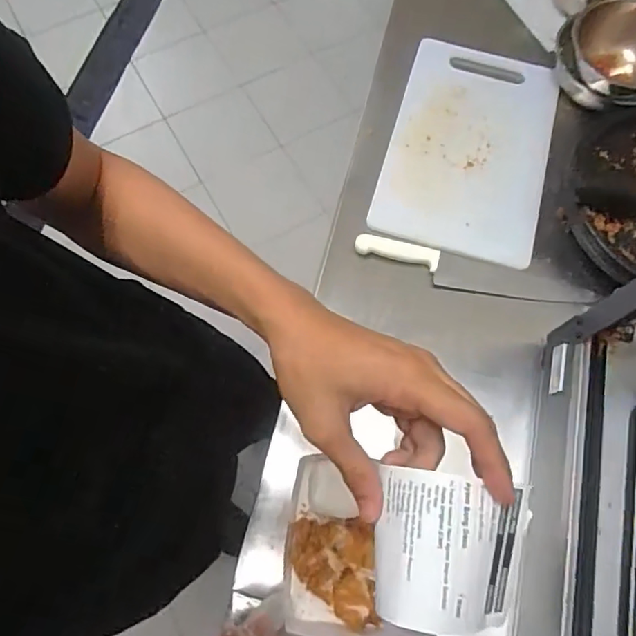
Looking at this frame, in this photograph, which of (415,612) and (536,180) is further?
(536,180)

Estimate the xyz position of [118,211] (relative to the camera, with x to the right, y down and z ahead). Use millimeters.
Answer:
(-146, -78, 380)

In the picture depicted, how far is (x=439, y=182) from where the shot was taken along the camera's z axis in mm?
841

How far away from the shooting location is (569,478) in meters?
0.64

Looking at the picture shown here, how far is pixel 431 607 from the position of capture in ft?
0.94

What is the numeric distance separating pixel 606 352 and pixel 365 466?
43.0 cm

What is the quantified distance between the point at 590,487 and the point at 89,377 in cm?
54.1

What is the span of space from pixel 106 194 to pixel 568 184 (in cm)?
67.2

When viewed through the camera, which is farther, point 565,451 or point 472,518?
point 565,451

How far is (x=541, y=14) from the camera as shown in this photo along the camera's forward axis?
100.4cm

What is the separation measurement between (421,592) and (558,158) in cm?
71.1

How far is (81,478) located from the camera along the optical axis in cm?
47.3

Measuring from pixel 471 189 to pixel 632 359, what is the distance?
34.4 centimetres

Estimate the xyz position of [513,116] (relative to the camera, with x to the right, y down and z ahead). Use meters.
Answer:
(0.322, -0.334, 0.869)

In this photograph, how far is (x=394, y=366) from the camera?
0.963 feet

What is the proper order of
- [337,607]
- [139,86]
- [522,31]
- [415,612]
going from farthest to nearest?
[139,86], [522,31], [337,607], [415,612]

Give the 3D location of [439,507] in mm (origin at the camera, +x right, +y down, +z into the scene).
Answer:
(65, 102, 296)

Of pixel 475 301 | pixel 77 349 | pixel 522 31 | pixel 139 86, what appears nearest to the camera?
pixel 77 349

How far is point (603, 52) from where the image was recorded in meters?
0.87

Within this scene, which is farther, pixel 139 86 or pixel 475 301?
pixel 139 86

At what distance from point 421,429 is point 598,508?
1.249ft

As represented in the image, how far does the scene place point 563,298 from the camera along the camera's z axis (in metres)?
0.77

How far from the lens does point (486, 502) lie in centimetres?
30.2
